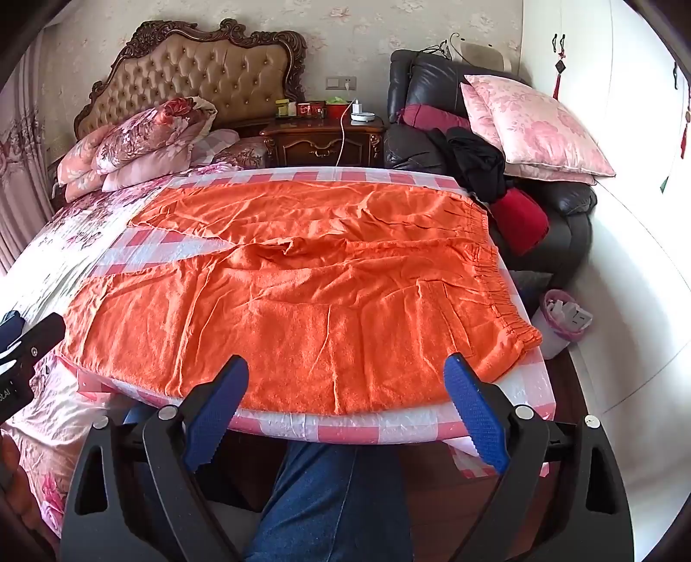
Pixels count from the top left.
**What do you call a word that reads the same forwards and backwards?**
A palindrome

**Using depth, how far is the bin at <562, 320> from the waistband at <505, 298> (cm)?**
70.5

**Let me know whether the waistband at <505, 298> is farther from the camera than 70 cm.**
No

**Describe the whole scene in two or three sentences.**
A bedroom is seen through a wide-angle lens, with a pair of orange trousers laid out on a table covered in a checked cloth. Behind it are a bed with a tufted, carved headboard, a dark wooden nightstand and a black armchair piled with cushions and clothes. White cupboard doors run along the right side, and a person's jeans show at the bottom.

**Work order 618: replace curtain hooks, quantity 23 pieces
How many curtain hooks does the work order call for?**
23 pieces

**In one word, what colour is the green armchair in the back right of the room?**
Black

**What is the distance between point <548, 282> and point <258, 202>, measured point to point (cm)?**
104.2

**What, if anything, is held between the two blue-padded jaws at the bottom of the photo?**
Nothing, they're open and empty

